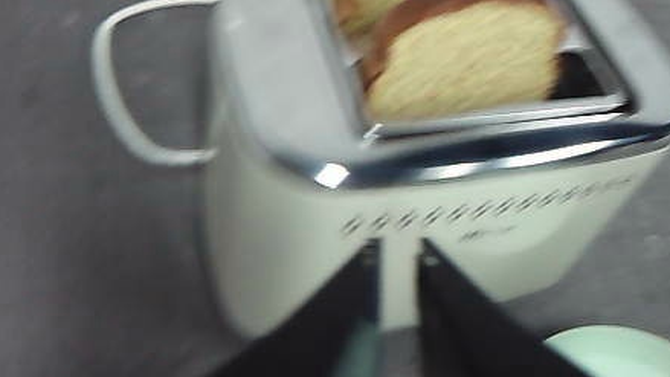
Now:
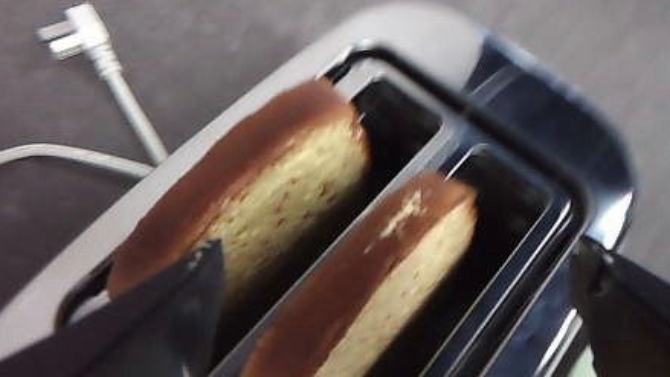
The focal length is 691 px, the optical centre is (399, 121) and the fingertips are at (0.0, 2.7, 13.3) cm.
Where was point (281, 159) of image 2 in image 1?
out of view
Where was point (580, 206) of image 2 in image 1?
[630, 106]
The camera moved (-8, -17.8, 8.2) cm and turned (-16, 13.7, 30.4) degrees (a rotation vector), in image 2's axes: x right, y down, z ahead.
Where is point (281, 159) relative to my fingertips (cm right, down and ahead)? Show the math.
Same point in image 1: out of view, so can't triangulate
Estimated depth ≈ 23.4 cm
Right of the camera = (x − centre x) × depth ÷ focal length = (281 − 399) × 23.4 ÷ 691 = -4.0 cm
Down from the camera = (y − centre y) × depth ÷ focal length = (159 − 121) × 23.4 ÷ 691 = 1.3 cm
Offset = (right, down, depth) − fingertips = (-4.0, 1.3, 23.4) − (0.0, 2.7, 13.3) = (-4.0, -1.4, 10.1) cm
Would closing now pinch that exact spot? no
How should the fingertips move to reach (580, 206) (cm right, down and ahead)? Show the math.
Same point in image 1: (630, 106)
Lens distortion: small
With the camera's turn undone = (630, 106) rotated by (16, -13.7, -30.4) degrees = (381, -157)
Parallax in y = -157 − 206 = -363 px
Pixels from centre = -157 − 121 = -278 px
Depth = (focal length × move down − pixels from centre × move ahead) ÷ parallax = (691 × (-17.8) − (-278) × 8.2) ÷ (-363) = (-12299.8 − (-2279.6)) ÷ (-363) = -10020.2 ÷ (-363) = 27.6 cm
Right of the camera = (x − centre x) × depth ÷ focal length = (580 − 399) × 27.6 ÷ 691 = 7.2 cm
Down from the camera = (y − centre y) × depth ÷ focal length = (206 − 121) × 27.6 ÷ 691 = 3.4 cm
Offset = (right, down, depth) − fingertips = (7.2, 3.4, 27.6) − (0.0, 2.7, 13.3) = (7.2, 0.7, 14.3) cm
Would closing now pinch that exact spot? no
